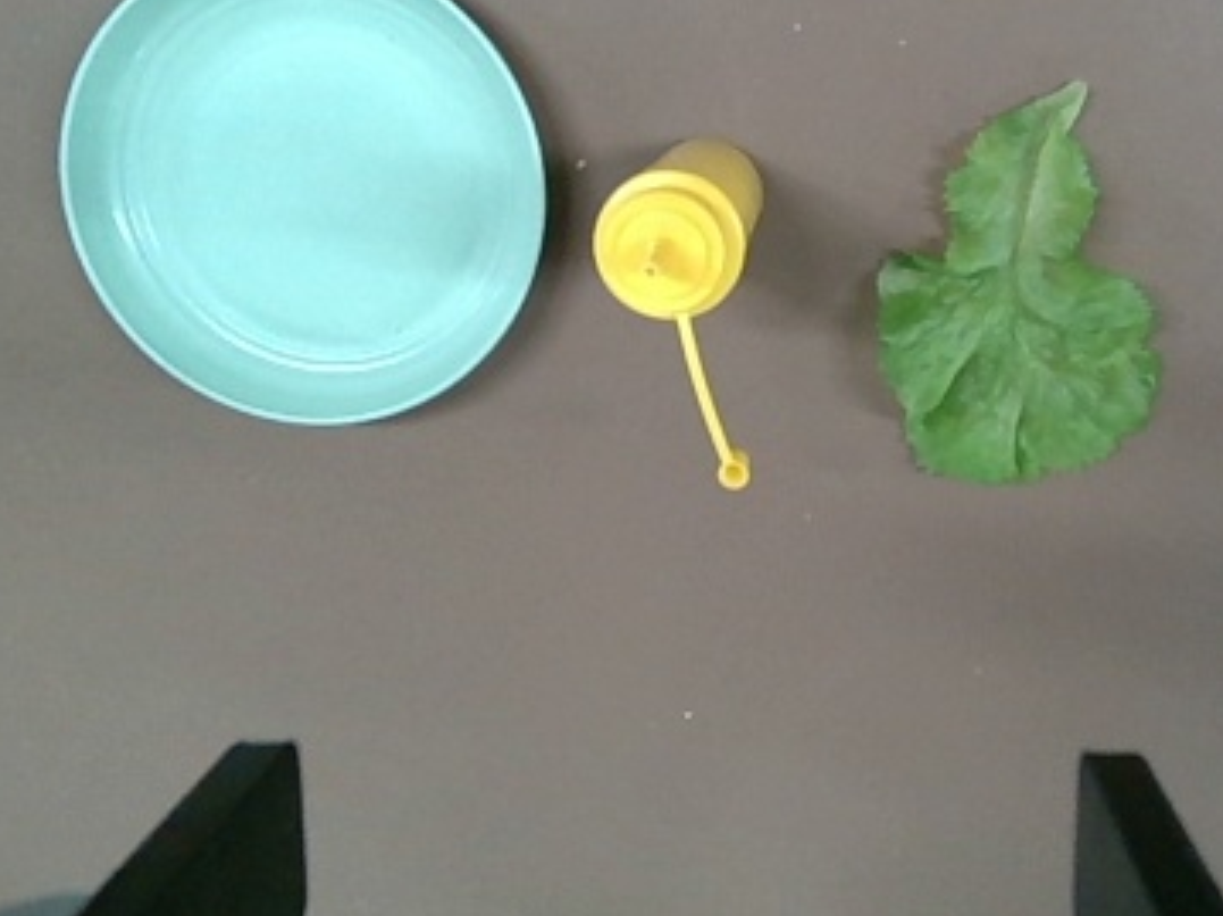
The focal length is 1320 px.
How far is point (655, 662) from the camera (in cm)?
60.0
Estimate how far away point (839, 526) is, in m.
0.58
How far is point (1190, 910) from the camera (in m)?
0.12
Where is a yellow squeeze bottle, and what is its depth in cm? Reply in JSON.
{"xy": [679, 226], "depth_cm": 40.2}
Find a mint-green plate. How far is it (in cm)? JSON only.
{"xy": [298, 141], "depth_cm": 54.5}
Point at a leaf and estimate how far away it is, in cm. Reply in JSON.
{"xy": [1020, 362], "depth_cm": 55.5}
